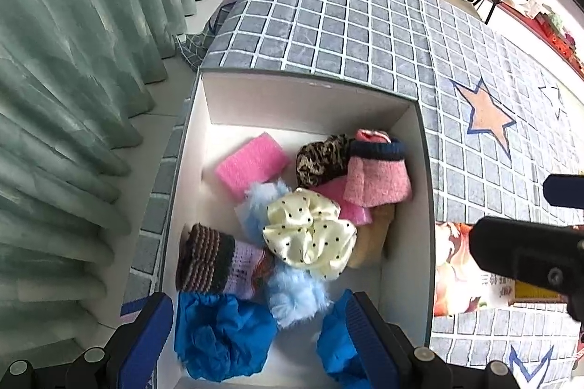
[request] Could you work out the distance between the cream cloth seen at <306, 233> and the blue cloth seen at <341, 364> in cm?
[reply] 11.8
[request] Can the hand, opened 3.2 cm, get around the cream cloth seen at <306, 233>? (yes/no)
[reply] No
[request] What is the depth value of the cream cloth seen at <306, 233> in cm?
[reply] 20.7
